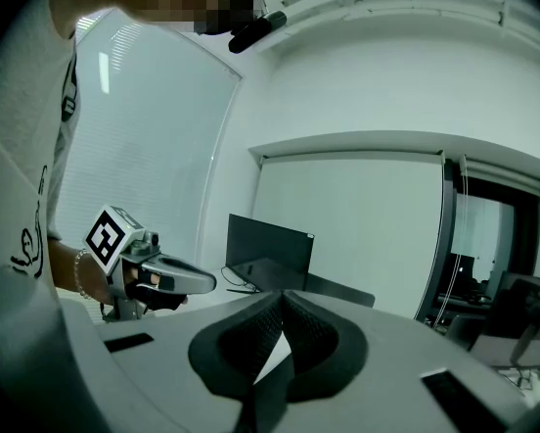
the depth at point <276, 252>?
67.3 cm
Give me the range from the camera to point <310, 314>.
7.2 cm
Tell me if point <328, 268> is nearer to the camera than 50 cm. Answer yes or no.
No
